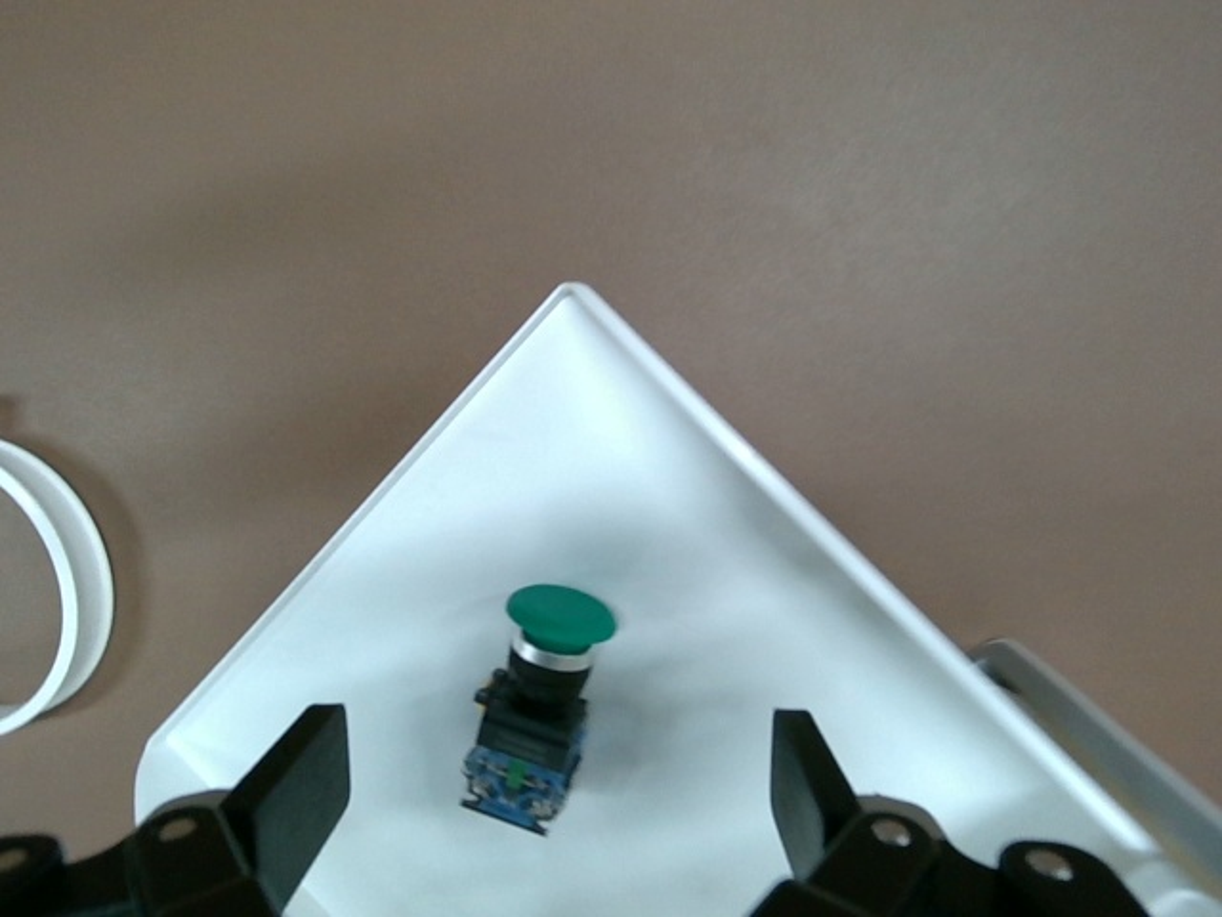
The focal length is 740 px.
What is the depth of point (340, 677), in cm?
29.6
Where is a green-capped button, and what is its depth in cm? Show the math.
Position in the image: (562, 619)
Edge pixels: (506, 609), (614, 630)
Apparent span = sqrt((614 - 506)**2 + (630 - 609)**2) = 110 px
Physical span ~ 3.8 cm
Distance = focal length * physical span / apparent span = 740 * 3.8 / 110 = 25.6 cm
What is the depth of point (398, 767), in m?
0.298
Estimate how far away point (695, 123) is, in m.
0.316
